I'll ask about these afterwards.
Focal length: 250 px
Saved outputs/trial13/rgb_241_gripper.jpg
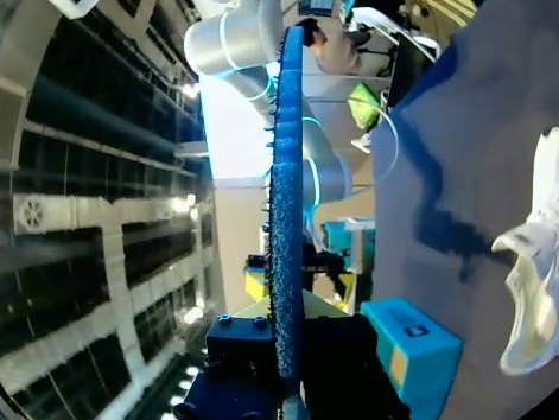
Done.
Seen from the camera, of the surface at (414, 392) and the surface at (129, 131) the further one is the surface at (129, 131).
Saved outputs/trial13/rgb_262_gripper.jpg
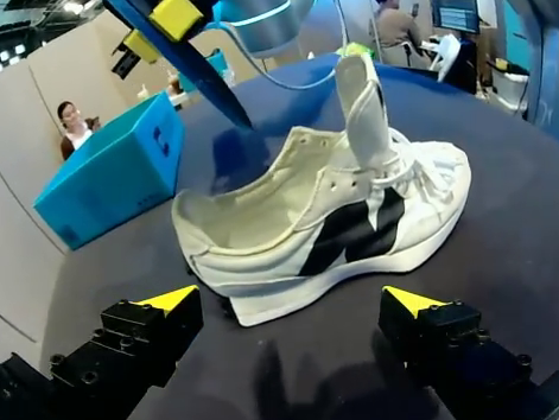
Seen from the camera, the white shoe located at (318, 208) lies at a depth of fifteen centimetres.
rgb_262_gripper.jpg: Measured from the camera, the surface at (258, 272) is seventeen centimetres away.
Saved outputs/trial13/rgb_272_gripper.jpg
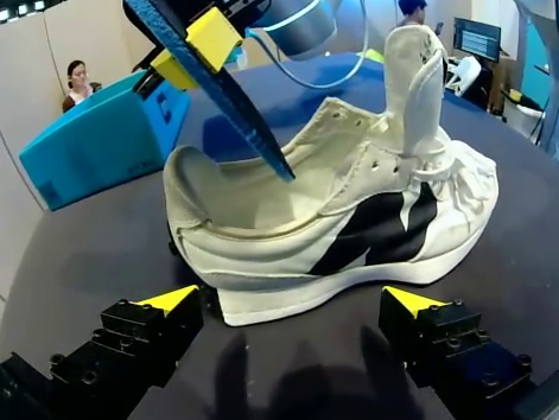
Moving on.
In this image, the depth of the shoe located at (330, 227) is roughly thirteen centimetres.
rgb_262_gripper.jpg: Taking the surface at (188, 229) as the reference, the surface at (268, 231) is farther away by five centimetres.
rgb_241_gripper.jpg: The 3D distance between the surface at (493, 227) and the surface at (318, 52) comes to one hundred seventy-eight centimetres.
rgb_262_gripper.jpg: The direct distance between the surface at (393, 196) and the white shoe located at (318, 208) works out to seven centimetres.
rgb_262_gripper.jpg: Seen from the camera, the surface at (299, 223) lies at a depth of sixteen centimetres.
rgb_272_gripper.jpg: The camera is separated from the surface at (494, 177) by sixteen centimetres.
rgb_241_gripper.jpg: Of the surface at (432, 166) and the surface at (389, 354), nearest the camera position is the surface at (432, 166).
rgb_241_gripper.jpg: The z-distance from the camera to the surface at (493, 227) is thirty-three centimetres.
